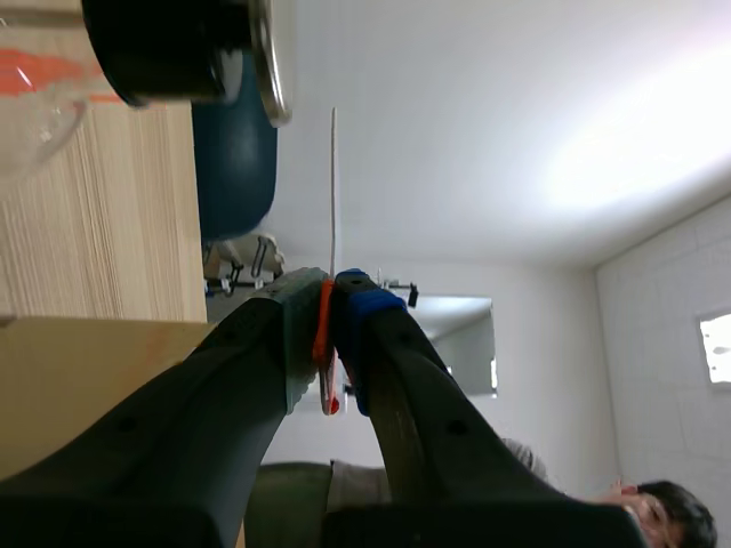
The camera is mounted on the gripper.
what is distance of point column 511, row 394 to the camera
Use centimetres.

~247.4 cm

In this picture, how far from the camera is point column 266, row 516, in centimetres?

~101.7 cm

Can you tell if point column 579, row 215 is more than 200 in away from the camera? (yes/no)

No

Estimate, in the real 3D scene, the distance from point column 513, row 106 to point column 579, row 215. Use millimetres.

~868 mm

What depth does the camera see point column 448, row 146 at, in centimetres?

~154.8 cm

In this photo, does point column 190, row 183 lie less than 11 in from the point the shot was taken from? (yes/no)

No

